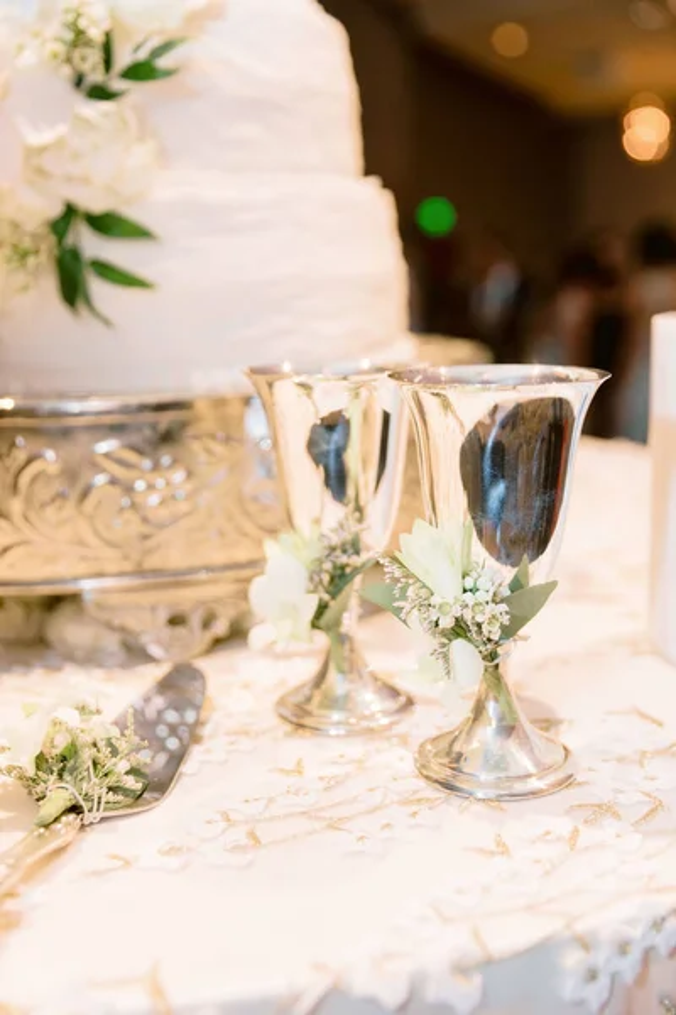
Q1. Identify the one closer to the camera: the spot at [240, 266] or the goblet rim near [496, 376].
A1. the goblet rim near [496, 376]

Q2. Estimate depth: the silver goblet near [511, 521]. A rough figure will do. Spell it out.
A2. twenty-six inches

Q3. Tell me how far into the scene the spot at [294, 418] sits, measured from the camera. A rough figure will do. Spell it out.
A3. twenty-nine inches

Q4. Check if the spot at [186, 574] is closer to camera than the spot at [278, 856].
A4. no

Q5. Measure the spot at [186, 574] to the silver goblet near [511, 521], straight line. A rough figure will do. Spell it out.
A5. nine inches

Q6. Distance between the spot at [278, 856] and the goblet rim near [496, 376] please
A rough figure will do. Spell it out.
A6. eight inches

